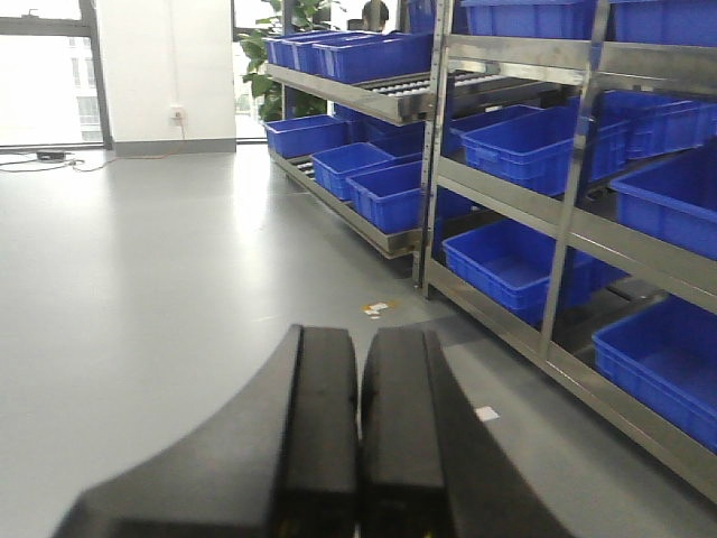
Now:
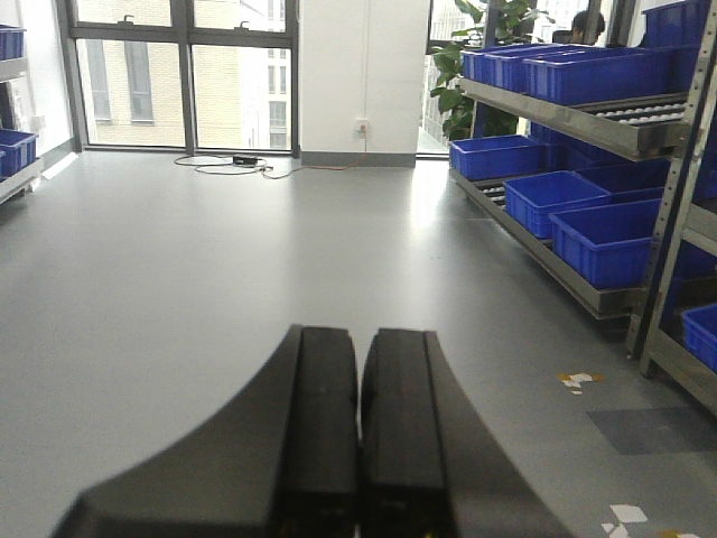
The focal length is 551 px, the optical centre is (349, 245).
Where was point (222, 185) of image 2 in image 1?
[27, 182]
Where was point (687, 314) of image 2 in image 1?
[446, 242]
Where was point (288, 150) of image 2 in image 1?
[100, 142]
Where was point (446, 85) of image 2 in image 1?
[256, 71]
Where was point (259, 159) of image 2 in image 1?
[67, 153]
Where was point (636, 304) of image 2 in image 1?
[416, 242]
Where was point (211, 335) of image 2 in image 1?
[34, 323]
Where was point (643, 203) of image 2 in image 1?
[418, 163]
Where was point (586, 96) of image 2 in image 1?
[364, 76]
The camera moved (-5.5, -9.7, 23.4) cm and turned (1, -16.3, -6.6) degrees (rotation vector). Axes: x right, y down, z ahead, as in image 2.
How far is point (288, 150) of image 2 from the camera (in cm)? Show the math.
Same point in image 1: (100, 142)
Lens distortion: small
Without the rotation = (100, 142) rotated by (-1, 16.3, 6.6) degrees = (283, 142)
Shift in y = 142 - 150 = -8 px, too small to triangulate
Depth by eye ≈ 436.2 cm
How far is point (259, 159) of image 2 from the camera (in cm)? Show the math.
Same point in image 1: (67, 153)
Lens distortion: small
Without the rotation = (67, 153) rotated by (-1, 16.3, 6.6) degrees = (254, 151)
Shift in y = 151 - 159 = -8 px, too small to triangulate
Depth by eye ≈ 416.1 cm
